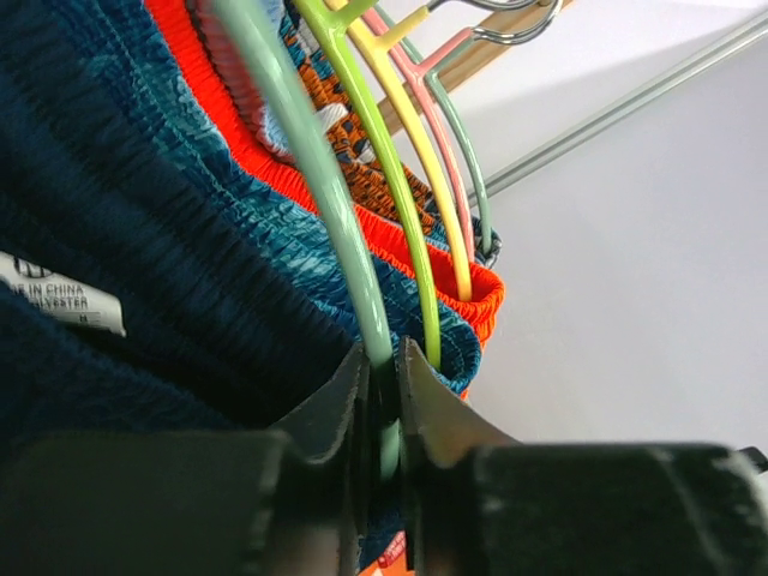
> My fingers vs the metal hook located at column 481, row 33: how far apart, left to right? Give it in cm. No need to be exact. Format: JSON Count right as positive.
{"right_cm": 5}
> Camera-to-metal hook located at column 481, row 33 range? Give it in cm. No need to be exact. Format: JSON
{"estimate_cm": 24}
